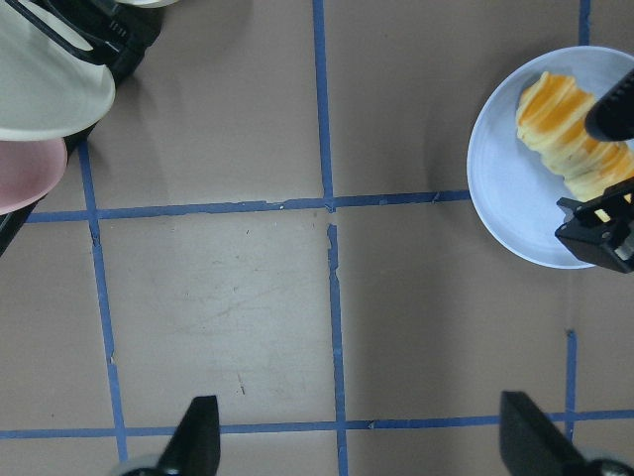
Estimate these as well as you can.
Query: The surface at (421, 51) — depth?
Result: Maybe 43.1 cm.
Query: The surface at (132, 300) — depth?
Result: Maybe 47.8 cm.
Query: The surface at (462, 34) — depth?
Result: Maybe 42.7 cm.
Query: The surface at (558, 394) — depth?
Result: Maybe 48.0 cm.
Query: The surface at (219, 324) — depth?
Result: Maybe 48.0 cm.
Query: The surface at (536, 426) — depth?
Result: Maybe 12.2 cm.
